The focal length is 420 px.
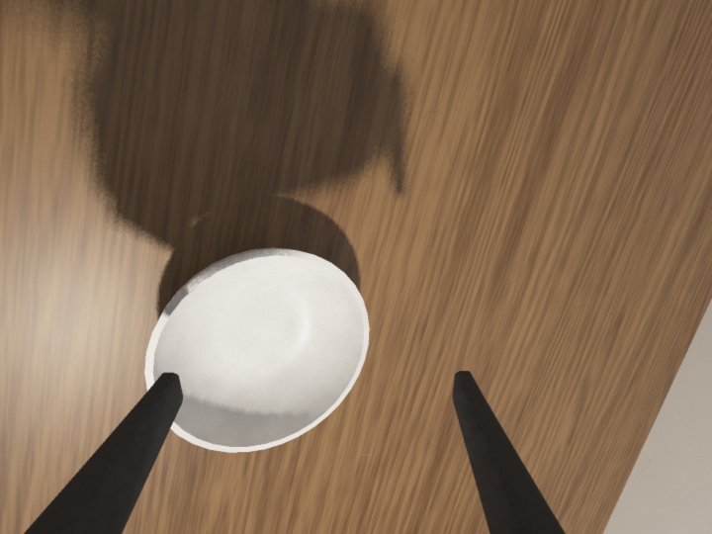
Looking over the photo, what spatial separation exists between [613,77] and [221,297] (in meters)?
0.29

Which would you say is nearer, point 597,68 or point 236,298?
point 236,298

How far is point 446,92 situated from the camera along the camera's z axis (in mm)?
232

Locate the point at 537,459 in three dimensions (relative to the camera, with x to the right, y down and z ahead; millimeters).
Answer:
(172, 182, 398)

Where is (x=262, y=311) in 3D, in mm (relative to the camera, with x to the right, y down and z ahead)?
(-49, 23, 219)

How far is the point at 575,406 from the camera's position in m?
0.40

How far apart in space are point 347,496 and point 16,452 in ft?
0.65

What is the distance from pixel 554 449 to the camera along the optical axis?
0.41 metres

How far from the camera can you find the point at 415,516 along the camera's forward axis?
341mm

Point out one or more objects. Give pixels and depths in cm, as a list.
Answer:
- bowl (260, 348): 22.6 cm

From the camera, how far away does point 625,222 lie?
34.3 cm

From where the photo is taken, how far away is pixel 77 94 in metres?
0.16

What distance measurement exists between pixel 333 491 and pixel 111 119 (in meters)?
0.26

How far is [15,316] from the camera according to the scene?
0.17m

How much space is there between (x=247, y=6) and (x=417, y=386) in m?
0.24

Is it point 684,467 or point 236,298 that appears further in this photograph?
point 684,467

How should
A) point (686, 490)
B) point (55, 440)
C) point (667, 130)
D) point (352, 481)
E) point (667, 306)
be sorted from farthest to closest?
point (686, 490) > point (667, 306) > point (667, 130) > point (352, 481) > point (55, 440)

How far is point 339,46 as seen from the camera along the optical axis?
0.652ft
